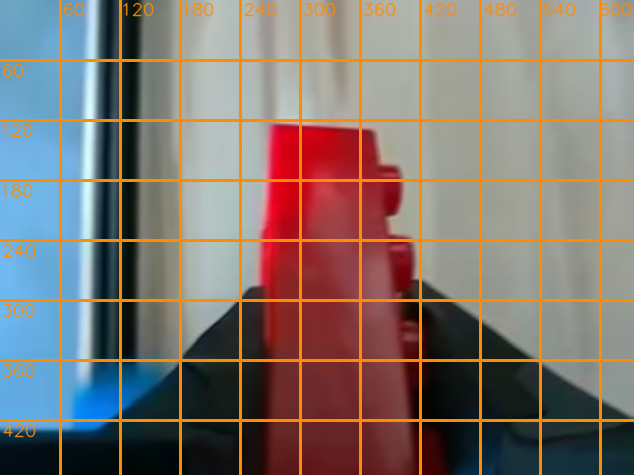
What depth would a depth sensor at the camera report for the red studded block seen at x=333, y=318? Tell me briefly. Approximately 91 mm.
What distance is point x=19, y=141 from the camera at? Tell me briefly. About 1574 mm.
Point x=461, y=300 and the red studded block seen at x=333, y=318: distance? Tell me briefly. Roughly 231 mm in a straight line.
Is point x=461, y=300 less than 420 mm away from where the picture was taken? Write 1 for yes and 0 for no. 1
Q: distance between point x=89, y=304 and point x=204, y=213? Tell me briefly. Around 94 mm, point to point.
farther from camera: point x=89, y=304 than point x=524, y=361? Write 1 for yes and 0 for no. 1
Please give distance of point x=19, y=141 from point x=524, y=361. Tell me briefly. Around 1737 mm.
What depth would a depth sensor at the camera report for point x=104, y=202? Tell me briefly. Around 373 mm.
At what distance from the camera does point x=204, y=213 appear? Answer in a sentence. It's roughly 364 mm from the lens.
